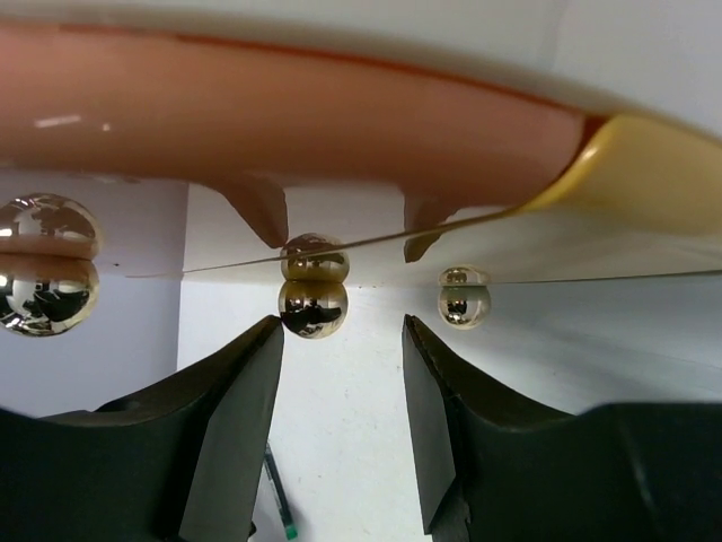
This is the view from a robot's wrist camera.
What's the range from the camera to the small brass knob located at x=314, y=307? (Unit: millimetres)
141 millimetres.
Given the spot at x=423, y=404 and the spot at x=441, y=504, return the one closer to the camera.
The spot at x=441, y=504.
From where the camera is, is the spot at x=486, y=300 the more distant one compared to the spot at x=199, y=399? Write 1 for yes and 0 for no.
1
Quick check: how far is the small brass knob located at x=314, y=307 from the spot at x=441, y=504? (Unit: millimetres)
73 millimetres.
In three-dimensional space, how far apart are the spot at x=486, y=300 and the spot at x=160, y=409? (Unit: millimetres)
149 millimetres.
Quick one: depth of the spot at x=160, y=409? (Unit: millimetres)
73 millimetres.
